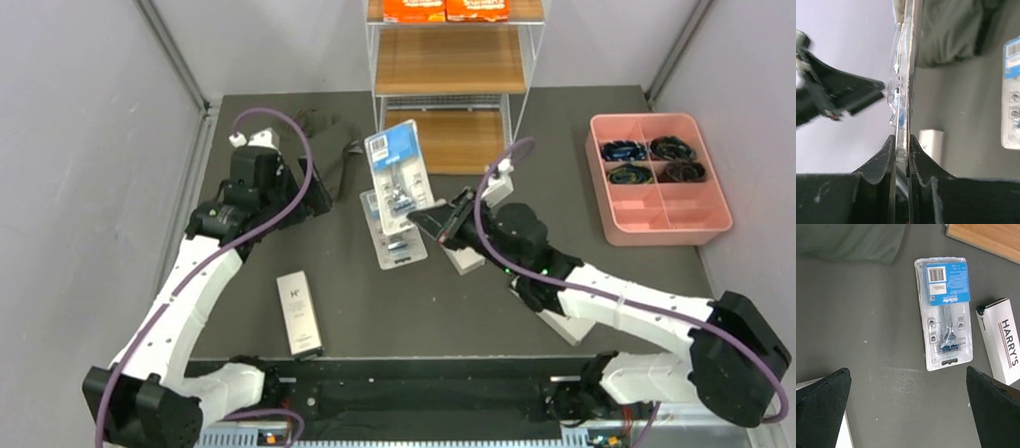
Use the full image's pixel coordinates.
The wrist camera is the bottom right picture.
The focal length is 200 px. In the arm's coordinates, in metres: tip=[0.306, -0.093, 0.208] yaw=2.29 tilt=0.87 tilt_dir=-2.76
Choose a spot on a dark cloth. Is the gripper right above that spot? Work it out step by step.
Dark cloth: pixel (842, 242)
Where the gripper would land: (866, 351)
Error right in the image ≈ -0.038 m
Error up in the image ≈ 0.137 m
Image right, in the arm's axes = (cos(yaw), sin(yaw)) = (cos(2.29), sin(2.29)) = (-0.659, 0.752)
Image up, in the arm's axes = (-sin(yaw), cos(yaw)) = (-0.752, -0.659)
Move = error right × image right + error up × image up = -0.038 × (-0.659, 0.752) + 0.137 × (-0.752, -0.659) = (-0.078, -0.119) m
Target = tip + move = (0.306, -0.093) + (-0.078, -0.119) = (0.228, -0.212) m
Distance to move = √((-0.078)² + (-0.119)²) = 0.142 m
Lined up (within 0.02 m)? 0.142 ≥ 0.02, so no
